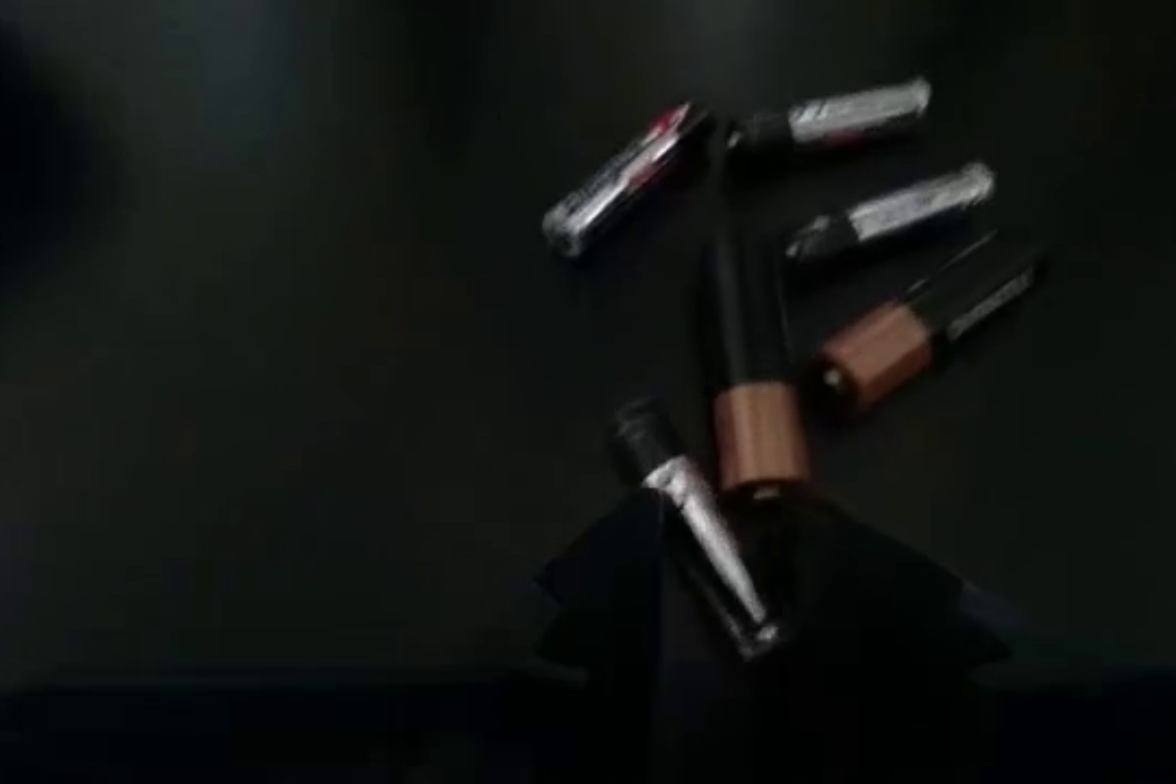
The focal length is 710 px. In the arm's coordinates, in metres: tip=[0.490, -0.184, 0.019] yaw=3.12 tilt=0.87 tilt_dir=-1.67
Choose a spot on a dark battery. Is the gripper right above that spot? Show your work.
Dark battery: at (676, 138)
Spot straight below the gripper: (719, 521)
Offset right in the image ≈ -0.007 m
Offset up in the image ≈ 0.075 m
Image right, in the arm's axes = (cos(yaw), sin(yaw)) = (cos(3.12), sin(3.12)) = (-1.000, 0.022)
Image up, in the arm's axes = (-sin(yaw), cos(yaw)) = (-0.022, -1.000)
Move = offset right · image right + offset up · image up = -0.007 · (-1.000, 0.022) + 0.075 · (-0.022, -1.000) = (0.005, -0.075) m
New position = tip + move = (0.490, -0.184) + (0.005, -0.075) = (0.495, -0.259) m
Length of the move = √(0.005² + (-0.075)²) = 0.075 m
Lined up (within 0.02 m)? 0.075 ≥ 0.02, so no
